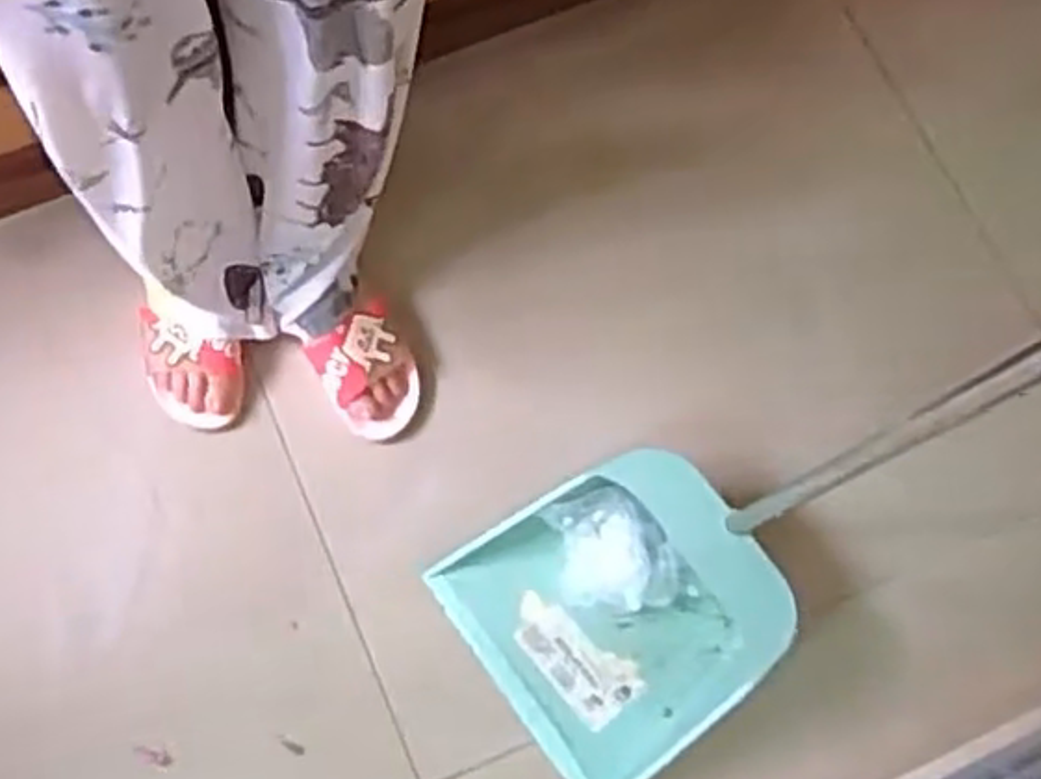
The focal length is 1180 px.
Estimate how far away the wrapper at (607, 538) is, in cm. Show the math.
Edge pixels: (557, 580), (686, 580)
Actual size ≈ 12.4 cm
Size in pixels = 686 - 557 = 129 px
Distance = focal length × actual size / size in pixels = 1180 × 12.4 / 129 = 113.4 cm
